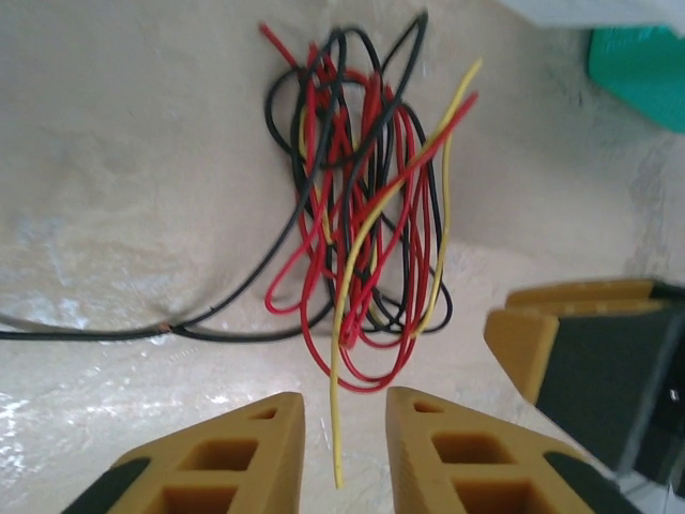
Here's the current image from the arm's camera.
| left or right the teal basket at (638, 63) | Right. |
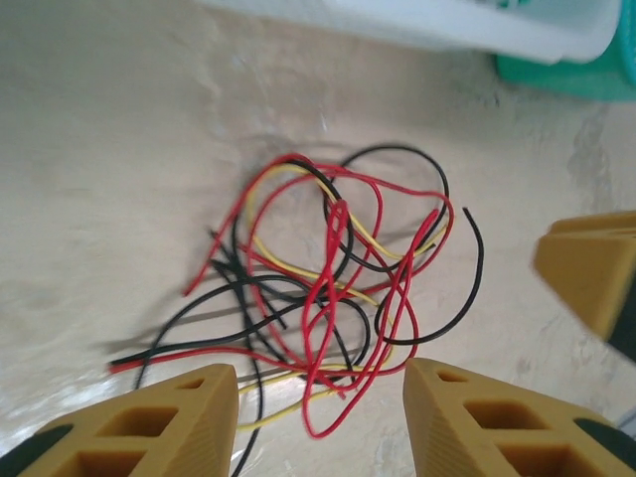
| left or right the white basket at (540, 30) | Right. |
